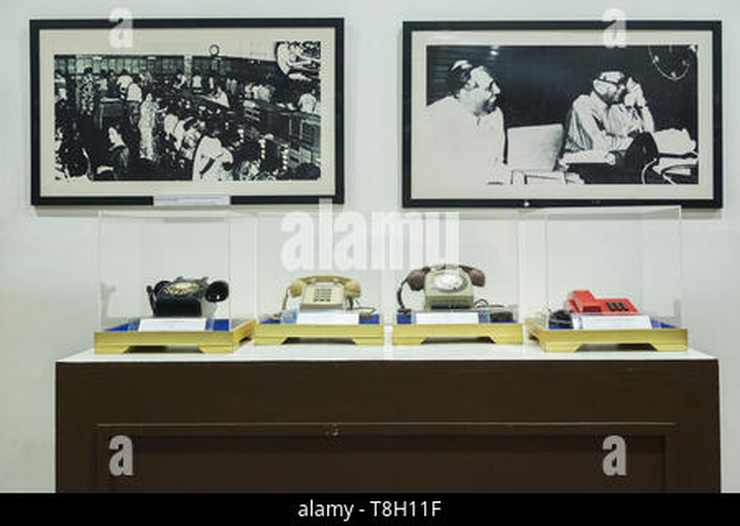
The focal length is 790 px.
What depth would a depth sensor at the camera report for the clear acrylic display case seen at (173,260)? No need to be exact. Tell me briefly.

Approximately 2.4 m.

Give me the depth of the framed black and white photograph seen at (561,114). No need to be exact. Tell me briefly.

2.5 m from the camera.

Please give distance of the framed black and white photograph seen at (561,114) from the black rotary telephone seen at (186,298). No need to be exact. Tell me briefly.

approx 1.3 m

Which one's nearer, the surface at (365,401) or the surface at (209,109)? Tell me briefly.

Looks like the surface at (365,401).

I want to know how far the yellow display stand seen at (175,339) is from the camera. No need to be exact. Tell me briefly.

Roughly 2.1 m.

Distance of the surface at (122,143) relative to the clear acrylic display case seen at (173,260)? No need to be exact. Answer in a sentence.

I get 0.4 m.

